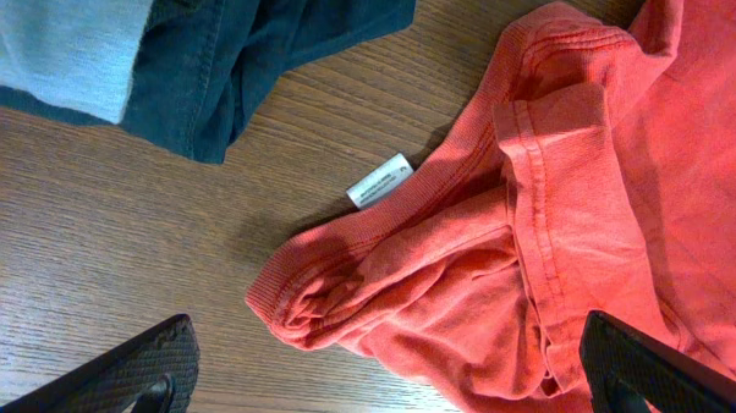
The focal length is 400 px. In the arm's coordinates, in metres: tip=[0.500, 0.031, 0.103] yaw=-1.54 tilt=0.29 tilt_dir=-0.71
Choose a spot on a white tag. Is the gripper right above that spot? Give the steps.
White tag: pixel (380, 180)
Where the gripper would land: (349, 210)
Gap right in the image ≈ 0.015 m
Gap up in the image ≈ 0.015 m
Image right, in the arm's axes = (cos(yaw), sin(yaw)) = (cos(-1.54), sin(-1.54)) = (0.031, -1.000)
Image up, in the arm's axes = (-sin(yaw), cos(yaw)) = (1.000, 0.031)
Move = gap right × image right + gap up × image up = 0.015 × (0.031, -1.000) + 0.015 × (1.000, 0.031) = (0.015, -0.015) m
New position = tip + move = (0.500, 0.031) + (0.015, -0.015) = (0.515, 0.016) m
Distance to move = √(0.015² + (-0.015)²) = 0.021 m
Lined up (within 0.02 m)? 0.021 ≥ 0.02, so no
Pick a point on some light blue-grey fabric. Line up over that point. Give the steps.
Light blue-grey fabric: pixel (61, 34)
Where the gripper would land: (349, 210)
Gap right in the image ≈ -0.078 m
Gap up in the image ≈ 0.069 m
Image right, in the arm's axes = (cos(yaw), sin(yaw)) = (cos(-1.54), sin(-1.54)) = (0.031, -1.000)
Image up, in the arm's axes = (-sin(yaw), cos(yaw)) = (1.000, 0.031)
Move = gap right × image right + gap up × image up = -0.078 × (0.031, -1.000) + 0.069 × (1.000, 0.031) = (0.067, 0.080) m
New position = tip + move = (0.500, 0.031) + (0.067, 0.080) = (0.567, 0.111) m
Distance to move = √(0.067² + 0.080²) = 0.104 m
Lined up before moving (within 0.02 m)? 0.104 ≥ 0.02, so no
